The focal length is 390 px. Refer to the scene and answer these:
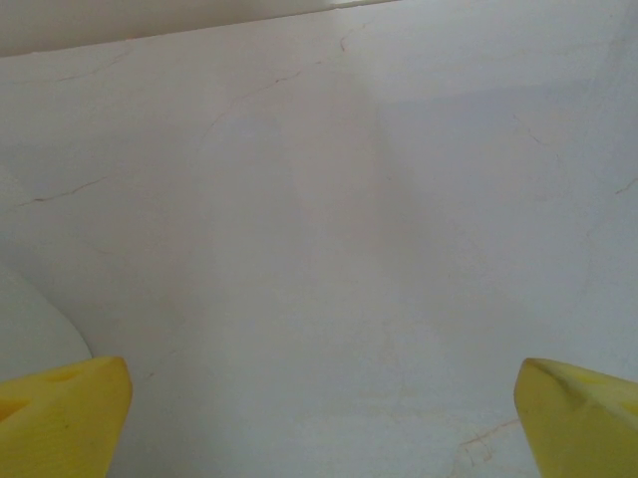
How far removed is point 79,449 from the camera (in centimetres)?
7.7

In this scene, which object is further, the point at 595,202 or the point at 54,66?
the point at 54,66

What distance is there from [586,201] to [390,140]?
0.361ft

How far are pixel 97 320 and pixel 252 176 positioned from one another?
0.374 feet

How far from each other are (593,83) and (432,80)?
10.2 cm

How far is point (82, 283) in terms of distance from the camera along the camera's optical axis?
0.204 metres

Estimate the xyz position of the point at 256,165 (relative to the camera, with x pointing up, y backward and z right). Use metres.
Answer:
(0.046, -0.245, -0.038)

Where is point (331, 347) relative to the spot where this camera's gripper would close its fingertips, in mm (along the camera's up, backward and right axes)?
(-12, -71, 5)

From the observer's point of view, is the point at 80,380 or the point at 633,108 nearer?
the point at 80,380

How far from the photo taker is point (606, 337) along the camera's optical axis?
0.153 meters

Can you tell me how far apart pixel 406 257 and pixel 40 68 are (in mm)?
412

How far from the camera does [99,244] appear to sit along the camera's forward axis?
22.1cm

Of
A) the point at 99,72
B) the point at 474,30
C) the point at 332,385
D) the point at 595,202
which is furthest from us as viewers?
the point at 99,72

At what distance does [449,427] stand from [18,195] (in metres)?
0.290

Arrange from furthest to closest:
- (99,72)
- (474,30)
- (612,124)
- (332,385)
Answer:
1. (99,72)
2. (474,30)
3. (612,124)
4. (332,385)

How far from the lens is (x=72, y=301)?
7.79 inches

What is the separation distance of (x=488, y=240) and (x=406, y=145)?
0.081 meters

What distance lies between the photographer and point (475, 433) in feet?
0.452

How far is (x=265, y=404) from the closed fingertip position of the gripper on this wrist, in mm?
71

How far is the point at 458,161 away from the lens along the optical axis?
224 millimetres

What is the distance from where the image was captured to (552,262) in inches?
6.93

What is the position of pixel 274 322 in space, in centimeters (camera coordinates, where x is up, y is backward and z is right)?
(-3.7, -17.6, -1.9)

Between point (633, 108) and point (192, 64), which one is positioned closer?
point (633, 108)

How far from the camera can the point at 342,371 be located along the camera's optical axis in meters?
0.158

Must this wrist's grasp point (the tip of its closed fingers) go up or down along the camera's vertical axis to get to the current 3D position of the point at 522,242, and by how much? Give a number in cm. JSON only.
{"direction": "up", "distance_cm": 3.2}

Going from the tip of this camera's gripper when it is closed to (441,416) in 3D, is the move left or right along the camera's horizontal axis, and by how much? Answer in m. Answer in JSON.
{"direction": "right", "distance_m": 0.044}

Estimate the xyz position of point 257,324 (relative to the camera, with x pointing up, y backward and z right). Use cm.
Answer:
(-3.8, -17.7, -2.7)
